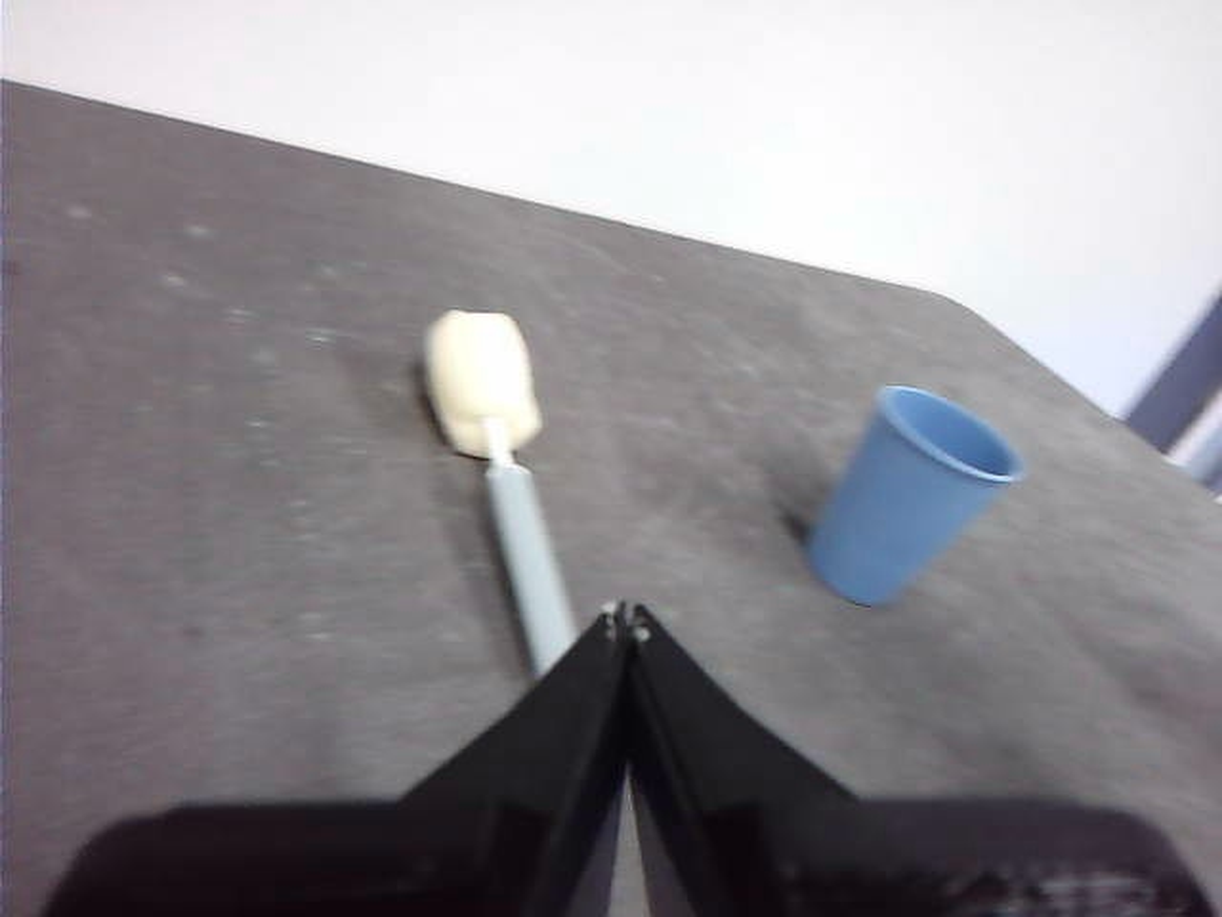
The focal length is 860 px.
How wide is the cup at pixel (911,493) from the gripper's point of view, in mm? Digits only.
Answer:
70
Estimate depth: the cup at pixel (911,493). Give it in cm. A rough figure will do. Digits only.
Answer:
45
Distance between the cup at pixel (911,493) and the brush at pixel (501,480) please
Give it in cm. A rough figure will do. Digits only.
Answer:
21
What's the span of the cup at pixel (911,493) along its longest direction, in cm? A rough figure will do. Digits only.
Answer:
13
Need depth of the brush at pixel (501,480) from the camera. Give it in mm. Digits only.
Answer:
418
